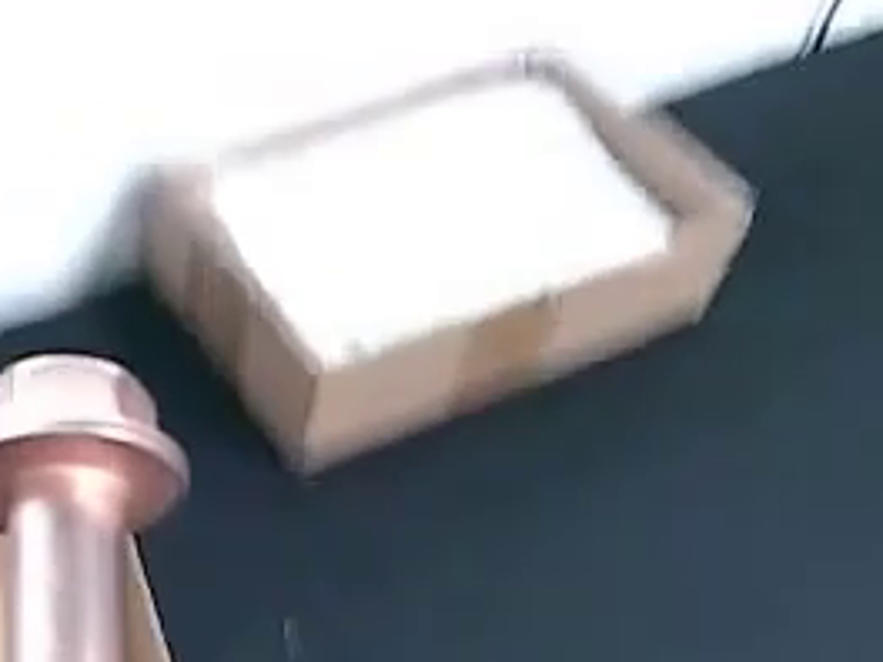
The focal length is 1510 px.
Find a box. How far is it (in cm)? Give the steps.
Position in the image: (326, 402)
Opposite edges: (195, 337), (694, 144)
Span in the image = sqrt((694 - 195)**2 + (337 - 144)**2) = 535 px
True span ~ 20.8 cm
Distance = focal length * true span / span in the image = 1510 * 20.8 / 535 = 58.7 cm
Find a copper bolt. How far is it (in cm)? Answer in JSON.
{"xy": [65, 459], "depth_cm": 13.7}
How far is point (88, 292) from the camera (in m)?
0.614
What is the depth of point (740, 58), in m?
0.731
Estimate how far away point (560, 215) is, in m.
0.584
